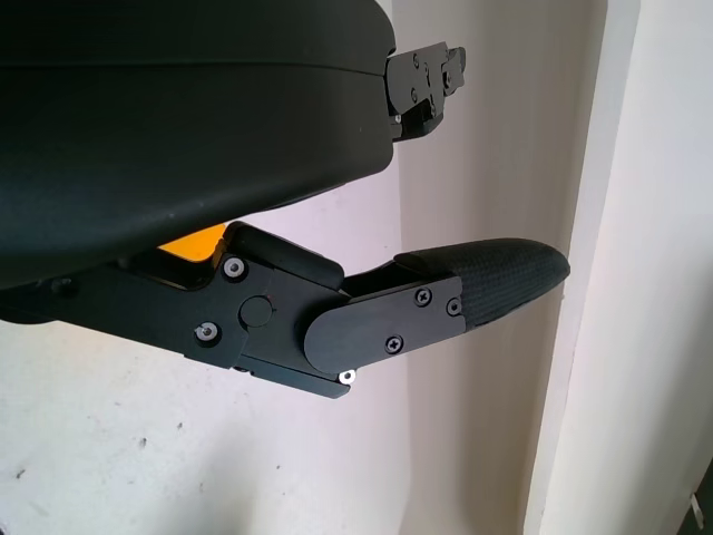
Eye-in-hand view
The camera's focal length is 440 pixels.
[INFO] point 79,341 depth estimate (centimeters): 17.2
[INFO] viewer distance to point 205,396 (centimeters): 25.2
[INFO] point 191,512 range from camera (centimeters): 24.6
[INFO] depth at point 48,501 (centimeters): 16.3
